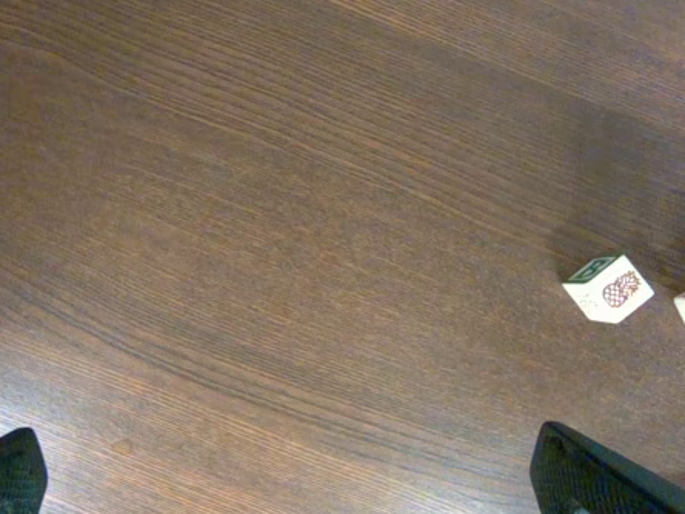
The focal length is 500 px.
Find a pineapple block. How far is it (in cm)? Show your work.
Position in the image: (607, 287)
Edge pixels: (588, 264), (629, 314)
Size in pixels = √((629 - 588)² + (314 - 264)²) = 65 px
Actual size ≈ 3.7 cm
Distance from the camera = focal length · actual size / size in pixels = 500 · 3.7 / 65 = 28.5 cm
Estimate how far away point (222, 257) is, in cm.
33.0
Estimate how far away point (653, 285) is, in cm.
32.8
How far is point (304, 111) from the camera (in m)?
0.332
